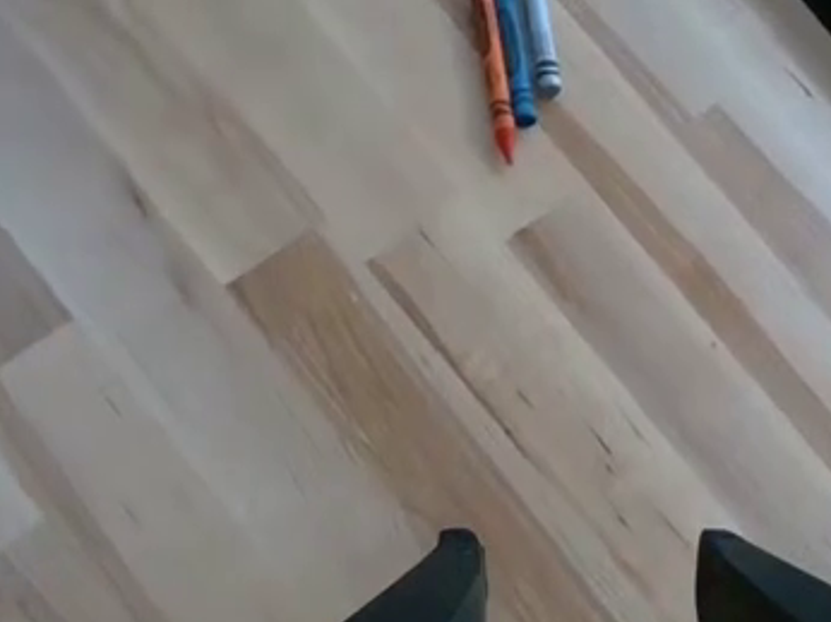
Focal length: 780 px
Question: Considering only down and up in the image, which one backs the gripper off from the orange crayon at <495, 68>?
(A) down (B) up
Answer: (A)

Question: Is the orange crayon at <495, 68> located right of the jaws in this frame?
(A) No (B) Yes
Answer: (A)

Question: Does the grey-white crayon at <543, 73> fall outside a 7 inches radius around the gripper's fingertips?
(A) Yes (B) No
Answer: (A)

